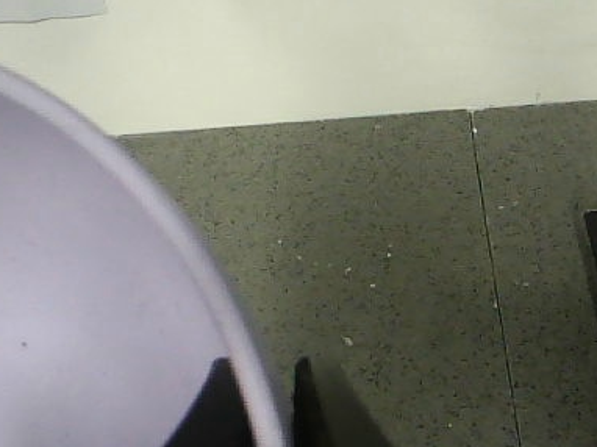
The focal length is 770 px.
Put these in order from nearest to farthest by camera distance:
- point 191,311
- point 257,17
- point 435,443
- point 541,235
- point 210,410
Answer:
point 210,410 → point 191,311 → point 435,443 → point 541,235 → point 257,17

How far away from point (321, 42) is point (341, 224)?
131 millimetres

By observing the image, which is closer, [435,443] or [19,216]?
[19,216]

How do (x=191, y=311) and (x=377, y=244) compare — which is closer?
(x=191, y=311)

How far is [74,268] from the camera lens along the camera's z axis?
142 millimetres

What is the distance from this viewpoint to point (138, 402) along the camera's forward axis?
0.466 ft

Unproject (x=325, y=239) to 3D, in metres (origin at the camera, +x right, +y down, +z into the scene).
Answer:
(0.020, 0.012, 0.522)

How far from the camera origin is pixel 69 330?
0.15 metres

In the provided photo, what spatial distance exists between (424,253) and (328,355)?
3.71 inches

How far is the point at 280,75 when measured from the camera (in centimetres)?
57.6

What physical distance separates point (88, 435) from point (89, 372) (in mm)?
12

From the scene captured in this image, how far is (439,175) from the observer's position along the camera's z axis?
1.781ft

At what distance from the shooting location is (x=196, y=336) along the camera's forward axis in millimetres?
134

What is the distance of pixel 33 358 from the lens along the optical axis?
0.15 m

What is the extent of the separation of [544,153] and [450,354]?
17.1 cm

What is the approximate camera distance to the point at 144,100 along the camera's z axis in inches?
23.63

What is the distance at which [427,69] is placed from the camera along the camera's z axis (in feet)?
1.85

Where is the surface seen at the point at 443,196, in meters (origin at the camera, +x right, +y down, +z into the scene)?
(0.099, -0.018, 0.531)

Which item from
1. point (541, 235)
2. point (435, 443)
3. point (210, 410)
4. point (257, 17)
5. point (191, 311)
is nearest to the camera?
point (210, 410)

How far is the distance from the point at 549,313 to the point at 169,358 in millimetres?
370

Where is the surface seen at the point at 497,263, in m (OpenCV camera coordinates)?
(0.125, 0.026, 0.491)

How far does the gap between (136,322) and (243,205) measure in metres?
0.41

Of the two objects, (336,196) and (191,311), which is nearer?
(191,311)
